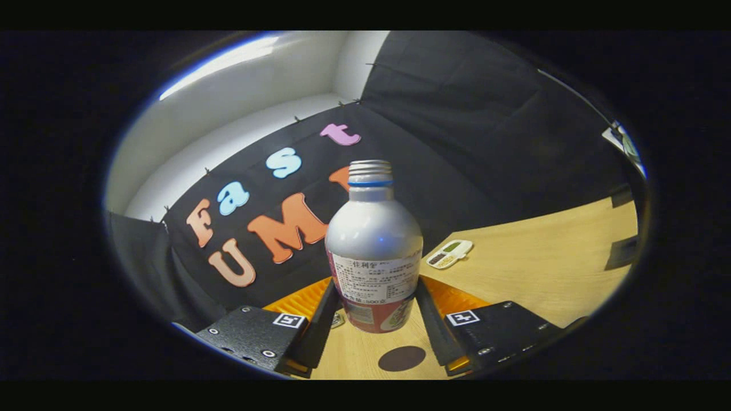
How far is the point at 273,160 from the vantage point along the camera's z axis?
78.4cm

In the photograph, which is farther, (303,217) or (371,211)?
(303,217)

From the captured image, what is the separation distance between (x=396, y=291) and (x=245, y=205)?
88.1 cm

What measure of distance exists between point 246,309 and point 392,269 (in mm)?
86

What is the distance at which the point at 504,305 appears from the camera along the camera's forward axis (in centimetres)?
6.4

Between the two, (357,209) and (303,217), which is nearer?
(357,209)

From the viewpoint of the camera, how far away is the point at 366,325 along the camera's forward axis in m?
0.119

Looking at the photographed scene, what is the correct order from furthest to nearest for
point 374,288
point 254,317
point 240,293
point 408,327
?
point 240,293 > point 408,327 > point 374,288 > point 254,317

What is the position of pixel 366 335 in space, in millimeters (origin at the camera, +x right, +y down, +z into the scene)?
(-9, 364, 386)

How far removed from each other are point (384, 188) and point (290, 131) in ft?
3.172

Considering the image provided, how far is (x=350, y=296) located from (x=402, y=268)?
4.2 centimetres

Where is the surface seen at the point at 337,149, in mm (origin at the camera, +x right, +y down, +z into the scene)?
(-153, -341, 824)

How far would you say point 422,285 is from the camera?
0.121 meters

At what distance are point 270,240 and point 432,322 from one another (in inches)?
31.68

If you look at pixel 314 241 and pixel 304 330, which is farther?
pixel 314 241

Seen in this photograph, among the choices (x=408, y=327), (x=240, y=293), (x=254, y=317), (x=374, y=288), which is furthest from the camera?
(x=240, y=293)

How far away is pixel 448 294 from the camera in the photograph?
100 millimetres

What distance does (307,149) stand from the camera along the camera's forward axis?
0.809m

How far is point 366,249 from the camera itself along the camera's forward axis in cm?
9.6

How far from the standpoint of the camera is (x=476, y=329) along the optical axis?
0.054 meters

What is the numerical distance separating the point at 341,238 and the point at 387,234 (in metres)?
0.026

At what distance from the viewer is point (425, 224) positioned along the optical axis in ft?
2.598

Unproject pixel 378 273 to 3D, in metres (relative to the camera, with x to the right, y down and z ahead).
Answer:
(0.005, 0.039, 0.099)
